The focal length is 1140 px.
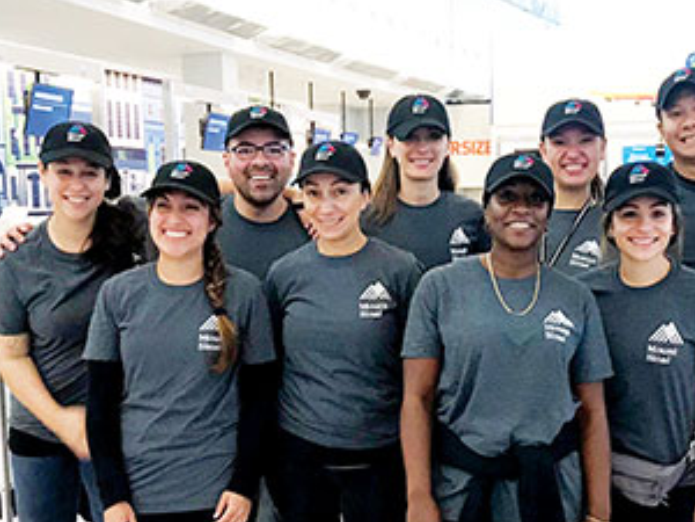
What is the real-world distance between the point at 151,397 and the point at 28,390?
454 mm

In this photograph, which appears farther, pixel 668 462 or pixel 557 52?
pixel 557 52

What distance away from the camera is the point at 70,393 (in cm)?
288

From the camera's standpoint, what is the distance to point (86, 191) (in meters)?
2.87

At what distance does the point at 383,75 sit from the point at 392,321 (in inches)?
746

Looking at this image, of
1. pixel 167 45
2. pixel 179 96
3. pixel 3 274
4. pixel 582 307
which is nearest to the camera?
pixel 582 307

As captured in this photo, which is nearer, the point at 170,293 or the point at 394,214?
the point at 170,293

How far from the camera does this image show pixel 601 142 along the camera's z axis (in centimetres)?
283

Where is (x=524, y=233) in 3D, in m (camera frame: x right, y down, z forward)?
(0.37, -0.06, 2.39)

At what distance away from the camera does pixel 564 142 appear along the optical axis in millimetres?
2776

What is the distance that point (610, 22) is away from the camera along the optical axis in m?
7.95

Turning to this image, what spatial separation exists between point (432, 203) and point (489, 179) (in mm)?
622

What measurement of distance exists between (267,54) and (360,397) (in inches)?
595

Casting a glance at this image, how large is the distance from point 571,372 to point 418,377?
1.06 ft

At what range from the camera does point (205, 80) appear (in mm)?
16060

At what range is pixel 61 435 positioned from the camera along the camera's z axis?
111 inches

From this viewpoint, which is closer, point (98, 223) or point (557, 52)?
point (98, 223)

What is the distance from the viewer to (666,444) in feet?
7.94

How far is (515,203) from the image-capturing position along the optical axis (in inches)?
95.0

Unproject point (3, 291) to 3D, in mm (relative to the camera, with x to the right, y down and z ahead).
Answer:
(-836, 78, 2861)

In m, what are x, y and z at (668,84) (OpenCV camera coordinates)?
(0.78, -0.43, 2.77)

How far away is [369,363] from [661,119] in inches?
37.9

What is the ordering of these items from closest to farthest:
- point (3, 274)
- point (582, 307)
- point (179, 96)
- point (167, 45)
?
1. point (582, 307)
2. point (3, 274)
3. point (179, 96)
4. point (167, 45)
